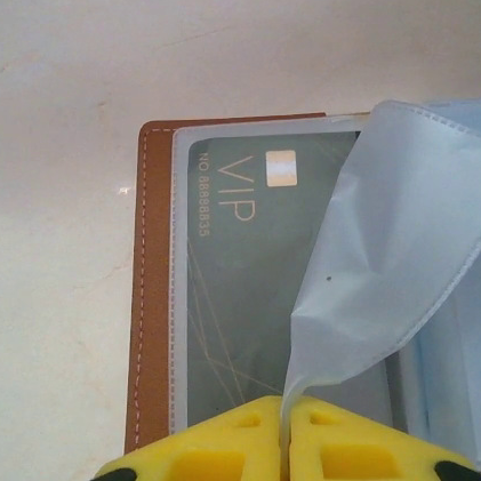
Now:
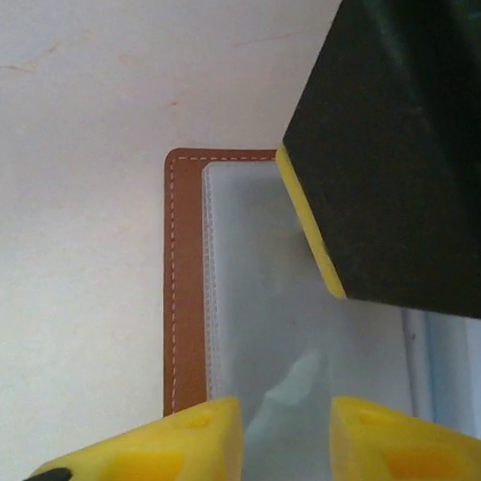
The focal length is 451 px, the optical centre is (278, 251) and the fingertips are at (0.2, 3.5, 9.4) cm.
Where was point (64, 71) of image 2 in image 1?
[10, 86]
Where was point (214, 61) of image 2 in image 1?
[139, 63]
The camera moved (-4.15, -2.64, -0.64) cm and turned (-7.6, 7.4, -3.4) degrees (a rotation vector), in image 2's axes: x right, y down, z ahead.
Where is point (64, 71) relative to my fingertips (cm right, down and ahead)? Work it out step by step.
Same point in image 1: (10, 86)
Lens distortion: small
Corrected for the turn = (10, 86) rotated by (7.6, -7.4, 3.4) degrees = (-84, -26)
Disparity in x = -84 − 64 = -148 px
Pixels from centre = -84 − 278 = -362 px
Depth = (focal length × move right − pixels from centre × move ahead) ÷ disparity = (451 × (-4.15) − (-362) × (-0.64)) ÷ (-148) = (-1871.65 − 231.68) ÷ (-148) = -2103.33 ÷ (-148) = 14.2 cm
Right of the camera = (x − centre x) × depth ÷ focal length = (64 − 278) × 14.2 ÷ 451 = -6.7 cm
Down from the camera = (y − centre y) × depth ÷ focal length = (71 − 251) × 14.2 ÷ 451 = -5.7 cm
From the fingertips = (right, down, depth) − fingertips = (-6.7, -5.7, 14.2) − (0.2, 3.5, 9.4) = (-6.9, -9.2, 4.8) cm
Would the fingertips close on that exact spot? no
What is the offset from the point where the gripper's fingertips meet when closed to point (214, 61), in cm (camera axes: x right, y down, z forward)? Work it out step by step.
Same point in image 1: (139, 63)
Lens distortion: small
Corrected for the turn = (139, 63) rotated by (7.6, -7.4, 3.4) degrees = (74, -35)
Disparity in x = 74 − 214 = -140 px
Pixels from centre = 74 − 278 = -204 px
Depth = (focal length × move right − pixels from centre × move ahead) ÷ disparity = (451 × (-4.15) − (-204) × (-0.64)) ÷ (-140) = (-1871.65 − 130.56) ÷ (-140) = -2002.21 ÷ (-140) = 14.3 cm
Right of the camera = (x − centre x) × depth ÷ focal length = (214 − 278) × 14.3 ÷ 451 = -2.0 cm
Down from the camera = (y − centre y) × depth ÷ focal length = (61 − 251) × 14.3 ÷ 451 = -6.0 cm
From the fingertips = (right, down, depth) − fingertips = (-2.0, -6.0, 14.3) − (0.2, 3.5, 9.4) = (-2.2, -9.5, 4.9) cm
Would the fingertips close on that exact spot? no
